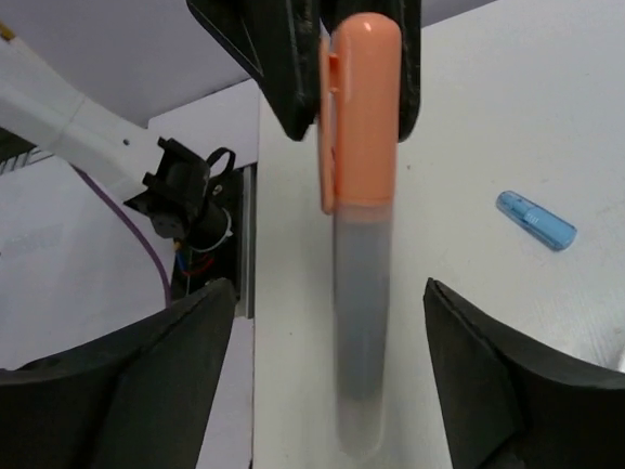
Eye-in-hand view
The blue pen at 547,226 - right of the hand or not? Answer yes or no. yes
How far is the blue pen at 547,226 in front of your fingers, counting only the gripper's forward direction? 0.191 m
